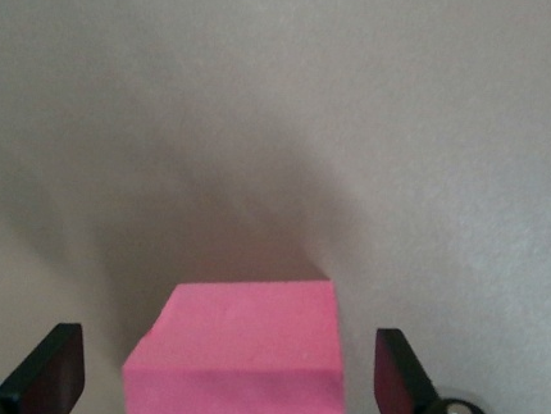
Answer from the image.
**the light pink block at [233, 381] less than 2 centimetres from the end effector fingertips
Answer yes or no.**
no

